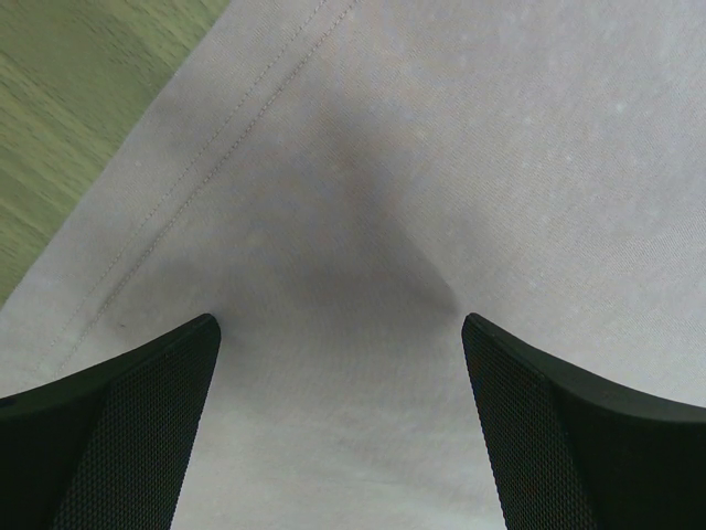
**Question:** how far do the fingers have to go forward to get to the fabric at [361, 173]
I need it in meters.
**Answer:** About 0.034 meters.

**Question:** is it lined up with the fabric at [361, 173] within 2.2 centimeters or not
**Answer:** No.

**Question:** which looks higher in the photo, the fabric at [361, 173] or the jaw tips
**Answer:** The fabric at [361, 173].

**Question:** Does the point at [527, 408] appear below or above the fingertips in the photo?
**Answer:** Below.

